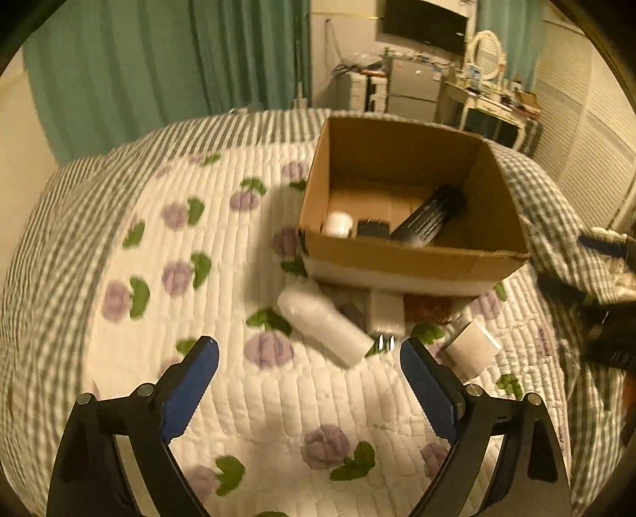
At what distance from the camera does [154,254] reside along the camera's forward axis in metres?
0.25

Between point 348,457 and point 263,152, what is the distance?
1.419ft

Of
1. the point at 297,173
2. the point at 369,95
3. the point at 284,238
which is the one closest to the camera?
the point at 284,238

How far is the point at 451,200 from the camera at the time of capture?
29.0 centimetres

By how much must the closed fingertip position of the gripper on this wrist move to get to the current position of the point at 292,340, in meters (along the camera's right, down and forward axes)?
(-0.016, 0.032, 0.102)

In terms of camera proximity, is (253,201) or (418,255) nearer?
(418,255)

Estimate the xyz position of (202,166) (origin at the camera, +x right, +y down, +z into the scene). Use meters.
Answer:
(-0.177, -0.175, 0.353)

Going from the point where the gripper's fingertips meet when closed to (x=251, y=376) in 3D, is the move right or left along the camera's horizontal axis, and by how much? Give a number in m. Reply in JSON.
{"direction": "left", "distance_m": 0.050}

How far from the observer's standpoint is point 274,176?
1.134 feet

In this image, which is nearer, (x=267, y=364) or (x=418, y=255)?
(x=418, y=255)

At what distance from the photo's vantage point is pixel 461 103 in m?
1.28

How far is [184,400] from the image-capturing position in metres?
0.07

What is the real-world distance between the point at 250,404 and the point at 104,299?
188 millimetres

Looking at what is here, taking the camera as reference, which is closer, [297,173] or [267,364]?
[267,364]

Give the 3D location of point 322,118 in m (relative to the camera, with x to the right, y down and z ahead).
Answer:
(0.029, -0.324, 0.443)

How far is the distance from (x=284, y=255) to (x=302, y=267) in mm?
26

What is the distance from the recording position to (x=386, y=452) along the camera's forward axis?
0.538 ft

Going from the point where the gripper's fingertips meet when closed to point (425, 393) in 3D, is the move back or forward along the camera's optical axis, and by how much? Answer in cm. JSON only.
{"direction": "back", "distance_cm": 5.0}

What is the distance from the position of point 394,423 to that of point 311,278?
0.17 m

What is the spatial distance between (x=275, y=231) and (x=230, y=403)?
20.4 cm

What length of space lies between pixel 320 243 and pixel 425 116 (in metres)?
1.91

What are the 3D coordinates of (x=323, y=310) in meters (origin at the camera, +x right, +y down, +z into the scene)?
(0.014, 0.036, 0.224)

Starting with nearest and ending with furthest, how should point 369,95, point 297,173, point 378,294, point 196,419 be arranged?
point 196,419 < point 378,294 < point 297,173 < point 369,95

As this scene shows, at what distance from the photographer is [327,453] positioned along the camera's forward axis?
0.544 ft

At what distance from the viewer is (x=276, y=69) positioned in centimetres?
149.1

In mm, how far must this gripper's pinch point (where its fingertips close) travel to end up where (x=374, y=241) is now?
90

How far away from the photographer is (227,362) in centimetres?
20.5
